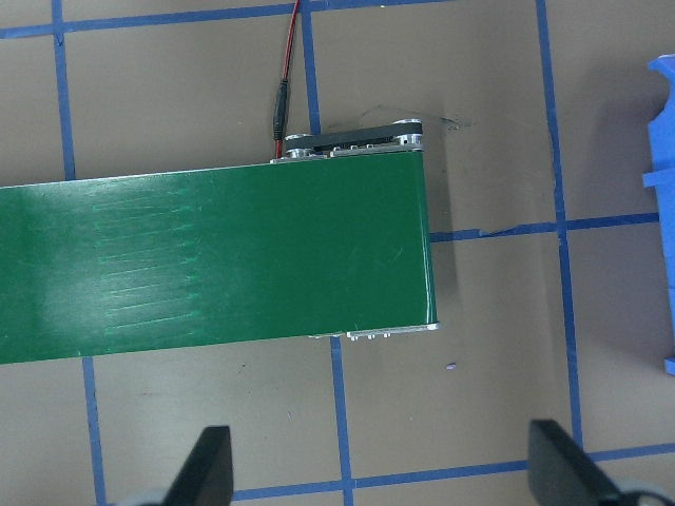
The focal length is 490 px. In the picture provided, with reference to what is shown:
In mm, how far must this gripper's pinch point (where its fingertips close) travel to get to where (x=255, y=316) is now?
267

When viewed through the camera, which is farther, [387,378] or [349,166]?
[387,378]

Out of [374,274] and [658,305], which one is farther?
[658,305]

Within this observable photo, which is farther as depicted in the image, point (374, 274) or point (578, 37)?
point (578, 37)

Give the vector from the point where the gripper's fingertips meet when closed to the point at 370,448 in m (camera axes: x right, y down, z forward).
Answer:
(0.016, 0.139, 0.327)

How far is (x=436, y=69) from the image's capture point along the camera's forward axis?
0.483m

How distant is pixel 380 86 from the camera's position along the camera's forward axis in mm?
481

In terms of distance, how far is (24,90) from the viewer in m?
0.469

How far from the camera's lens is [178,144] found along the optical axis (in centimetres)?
47.5

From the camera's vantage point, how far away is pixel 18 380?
1.554 ft

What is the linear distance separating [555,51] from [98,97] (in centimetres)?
45.2

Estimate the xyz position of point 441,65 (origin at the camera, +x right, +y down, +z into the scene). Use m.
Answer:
(0.097, -0.182, 0.483)

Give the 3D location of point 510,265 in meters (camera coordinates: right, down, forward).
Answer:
(0.168, 0.015, 0.489)

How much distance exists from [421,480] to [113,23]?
21.38 inches

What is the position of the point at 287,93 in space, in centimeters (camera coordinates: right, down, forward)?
(-5.5, -15.3, 47.7)

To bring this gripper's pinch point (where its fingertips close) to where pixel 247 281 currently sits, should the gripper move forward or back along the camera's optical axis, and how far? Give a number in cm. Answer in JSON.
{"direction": "forward", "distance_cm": 25.3}

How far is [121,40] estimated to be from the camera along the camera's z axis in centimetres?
47.2

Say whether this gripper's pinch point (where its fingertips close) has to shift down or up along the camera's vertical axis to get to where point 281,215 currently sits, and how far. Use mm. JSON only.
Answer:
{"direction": "up", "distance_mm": 89}

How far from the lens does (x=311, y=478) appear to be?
485mm

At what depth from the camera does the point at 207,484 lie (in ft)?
0.392

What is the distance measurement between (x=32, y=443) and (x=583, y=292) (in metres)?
0.568

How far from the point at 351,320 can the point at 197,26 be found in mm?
321

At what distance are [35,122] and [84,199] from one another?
13.1 centimetres

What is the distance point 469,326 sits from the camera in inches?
19.22

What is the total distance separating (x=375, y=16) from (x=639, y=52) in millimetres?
269
